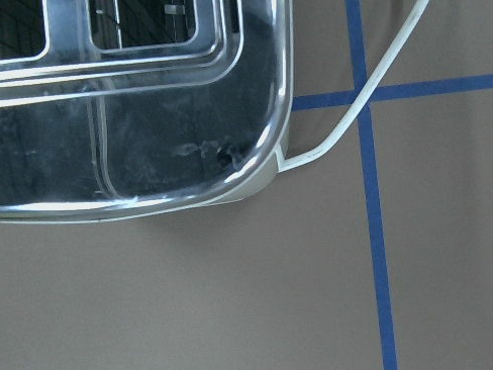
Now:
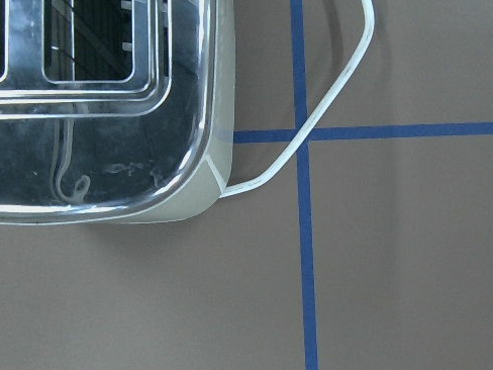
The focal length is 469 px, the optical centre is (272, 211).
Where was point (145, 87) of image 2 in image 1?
[213, 48]
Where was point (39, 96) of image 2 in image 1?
[89, 70]
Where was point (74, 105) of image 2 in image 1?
[129, 78]
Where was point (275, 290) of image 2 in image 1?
[343, 269]
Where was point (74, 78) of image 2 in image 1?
[122, 46]
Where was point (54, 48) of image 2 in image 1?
[98, 11]
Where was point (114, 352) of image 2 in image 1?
[177, 344]
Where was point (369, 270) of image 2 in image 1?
[445, 241]
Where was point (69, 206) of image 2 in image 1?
[135, 198]
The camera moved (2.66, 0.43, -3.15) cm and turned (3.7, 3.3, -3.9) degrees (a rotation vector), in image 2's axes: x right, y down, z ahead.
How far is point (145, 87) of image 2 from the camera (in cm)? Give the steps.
Same point in image 1: (213, 48)
Lens distortion: small
Corrected for the turn = (213, 48) rotated by (-3.7, -3.3, 3.9) degrees = (197, 76)
Disparity in x = 197 - 145 = 52 px
Pixels from centre = 197 - 272 = -75 px
Depth = (focal length * move right - pixels from centre * move ahead) / disparity = (469 * 2.66 - (-75) * (-3.15)) / 52 = (1247.54 - 236.25) / 52 = 1011.29 / 52 = 19.4 cm
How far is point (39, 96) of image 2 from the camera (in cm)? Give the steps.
Same point in image 1: (89, 70)
Lens distortion: small
Corrected for the turn = (89, 70) rotated by (-3.7, -3.3, 3.9) degrees = (70, 86)
Disparity in x = 70 - 39 = 31 px
Pixels from centre = 70 - 272 = -202 px
Depth = (focal length * move right - pixels from centre * move ahead) / disparity = (469 * 2.66 - (-202) * (-3.15)) / 31 = (1247.54 - 636.3) / 31 = 611.24 / 31 = 19.7 cm
